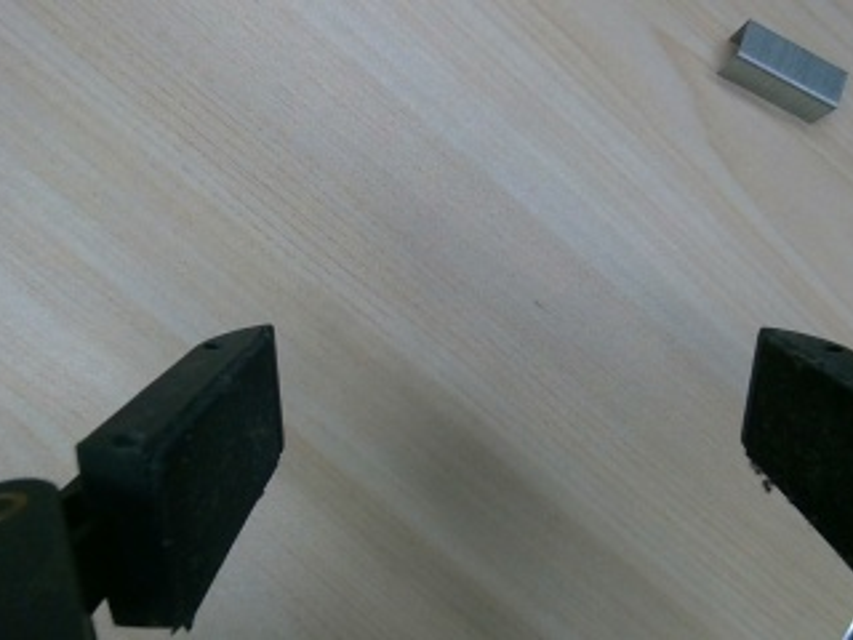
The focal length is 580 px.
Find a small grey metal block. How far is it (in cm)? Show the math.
Location: (795, 78)
Edge pixels: (736, 47), (839, 103)
Apparent span = √((839 − 736)² + (103 − 47)²) = 117 px
Physical span ≈ 3.4 cm
Depth = focal length × physical span ÷ apparent span = 580 × 3.4 ÷ 117 = 16.9 cm
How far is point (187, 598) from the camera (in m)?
0.07
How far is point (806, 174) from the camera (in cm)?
17.1
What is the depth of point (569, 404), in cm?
14.9
